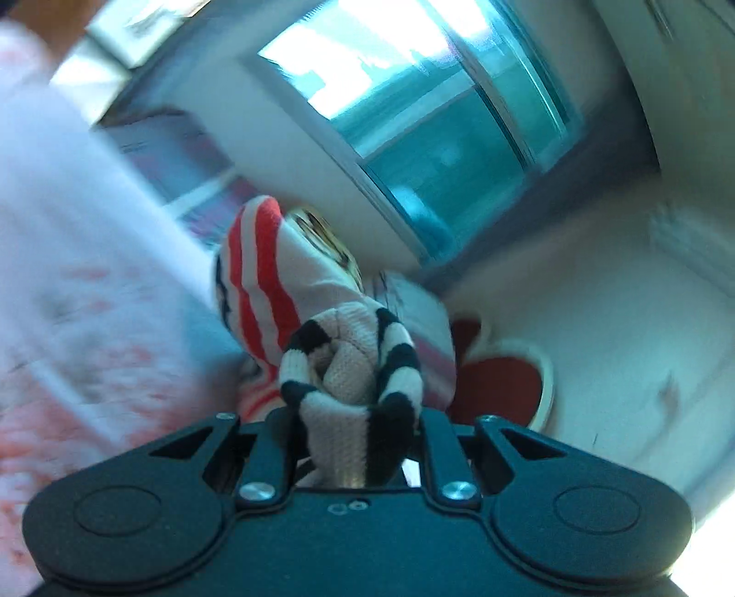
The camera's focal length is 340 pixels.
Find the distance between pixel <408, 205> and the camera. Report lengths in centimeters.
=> 191.8 cm
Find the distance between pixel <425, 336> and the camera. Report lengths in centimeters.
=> 147.3 cm
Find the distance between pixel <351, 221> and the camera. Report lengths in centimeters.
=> 177.3 cm
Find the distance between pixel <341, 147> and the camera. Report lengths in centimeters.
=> 159.2 cm
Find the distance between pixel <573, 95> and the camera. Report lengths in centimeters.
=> 146.2 cm
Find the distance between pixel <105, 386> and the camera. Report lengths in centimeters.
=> 17.1 cm
